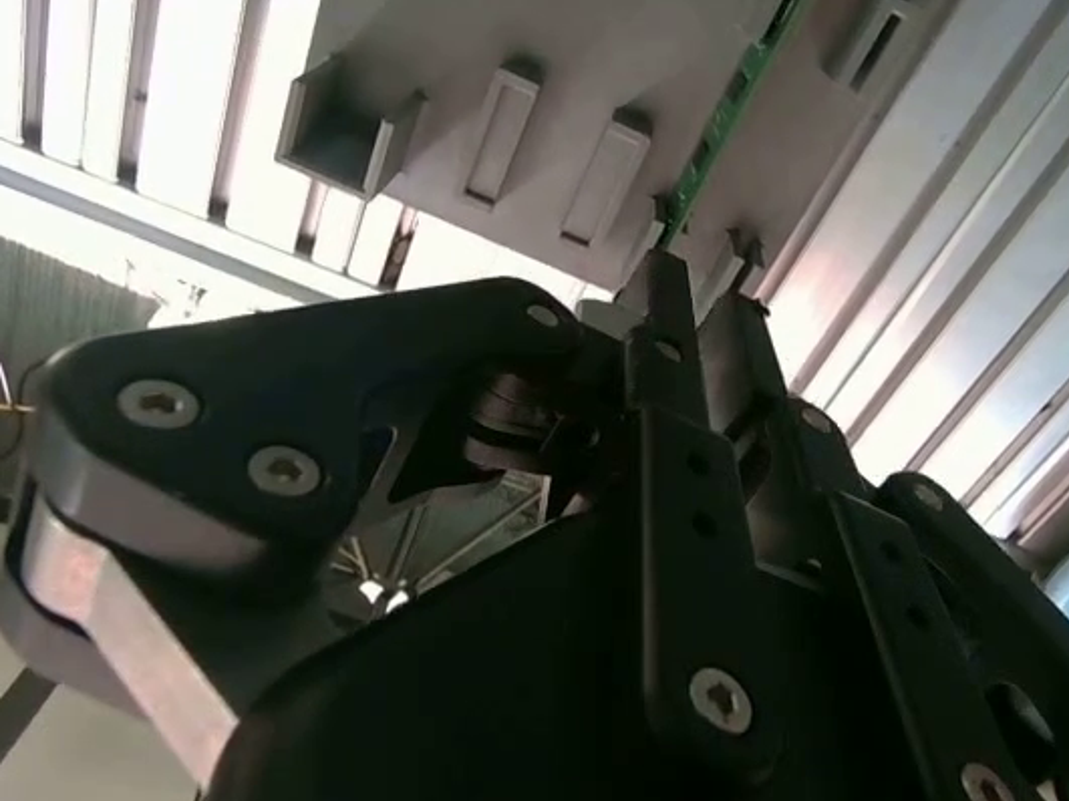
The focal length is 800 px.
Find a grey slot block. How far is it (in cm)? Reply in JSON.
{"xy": [606, 182], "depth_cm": 32.3}
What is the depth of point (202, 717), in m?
0.065
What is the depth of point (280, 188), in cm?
34.6
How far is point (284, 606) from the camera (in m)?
0.072
